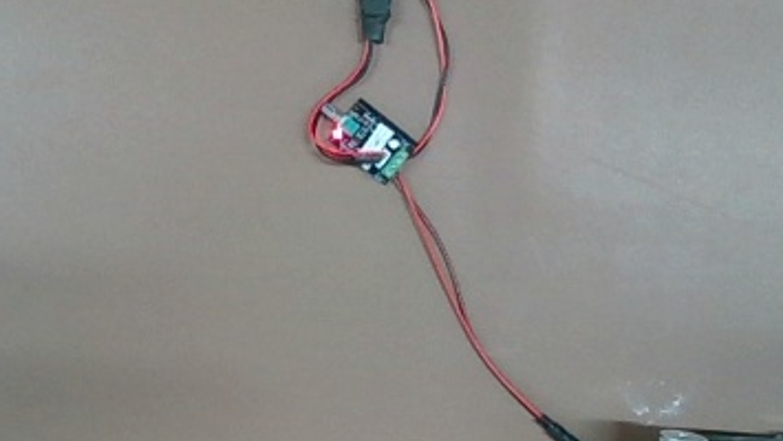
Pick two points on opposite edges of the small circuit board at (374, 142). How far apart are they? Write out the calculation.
Real size ≈ 5.0 cm
Endpoints: (343, 117), (403, 166)
Apparent size = √((403 − 343)² + (166 − 117)²) = 77 px
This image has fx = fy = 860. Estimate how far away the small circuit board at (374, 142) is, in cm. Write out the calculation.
Distance = focal length × real size / apparent size = 860 × 5.0 / 77 = 55.8 cm
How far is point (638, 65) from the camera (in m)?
0.559
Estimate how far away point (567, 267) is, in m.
0.569
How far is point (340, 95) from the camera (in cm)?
56.3
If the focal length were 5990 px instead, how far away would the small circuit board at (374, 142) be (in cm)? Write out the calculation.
Distance = focal length × real size / apparent size = 5990 × 5.0 / 77 = 389.0 cm
